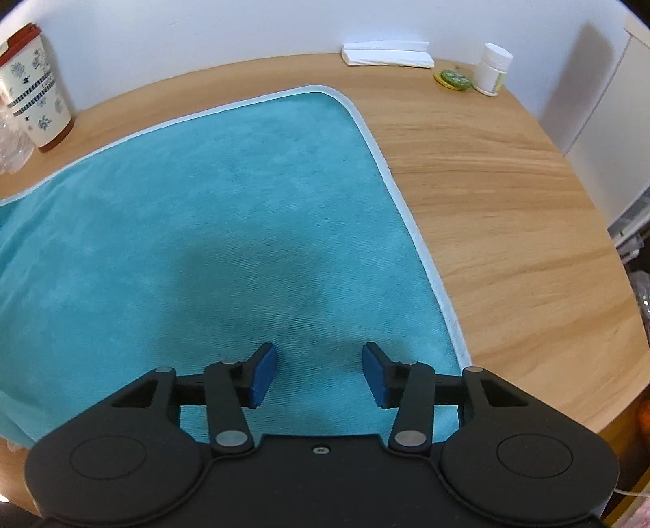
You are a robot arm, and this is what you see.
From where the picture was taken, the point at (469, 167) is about 10 inches away.
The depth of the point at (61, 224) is 8 inches.
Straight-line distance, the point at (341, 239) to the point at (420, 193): 3 inches.
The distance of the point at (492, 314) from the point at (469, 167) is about 6 inches.
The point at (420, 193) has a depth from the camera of 9 inches.
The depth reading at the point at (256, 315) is 7 inches.
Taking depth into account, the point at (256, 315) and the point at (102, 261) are 5 inches apart.
